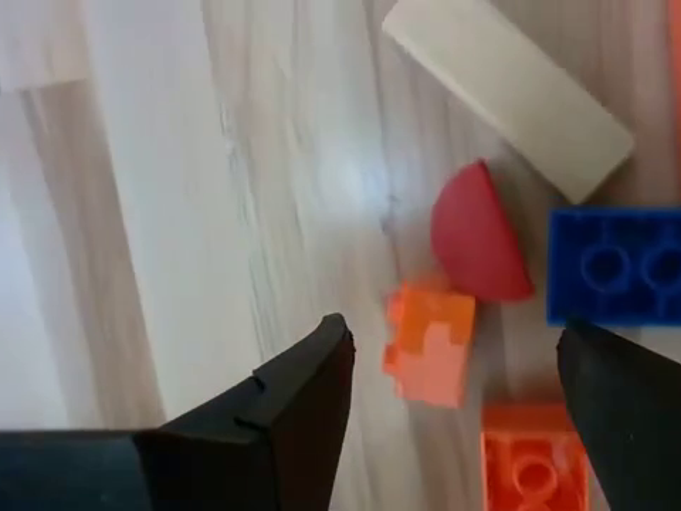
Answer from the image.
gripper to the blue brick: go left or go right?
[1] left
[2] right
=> 2
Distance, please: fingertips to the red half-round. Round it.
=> 1in
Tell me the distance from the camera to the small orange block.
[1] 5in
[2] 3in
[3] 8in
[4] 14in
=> 1
